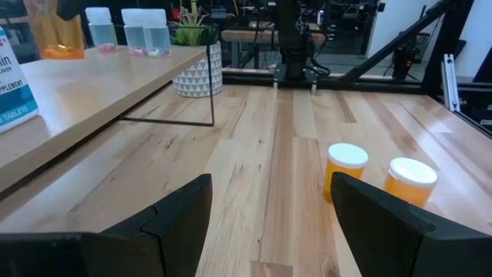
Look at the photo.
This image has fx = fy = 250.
Q: If the image were flipped left-to-right, on which side of the white cap located at <347, 155> would the white bottle located at <19, 111> be, right or left?
A: right
Q: If a hook dragged the white cap located at <347, 155> horizontally until it lined up with the picture's centre, would it move left or right?
A: left
Q: If I tell someone to run a cable straight from the camera to one object, which needs more cable, the white bottle located at <19, 111> or the white cap located at <347, 155>?
A: the white cap
Q: If the white bottle located at <19, 111> and the white cap located at <347, 155> swapped places, would the white bottle located at <19, 111> look smaller to the camera afterward?
A: yes
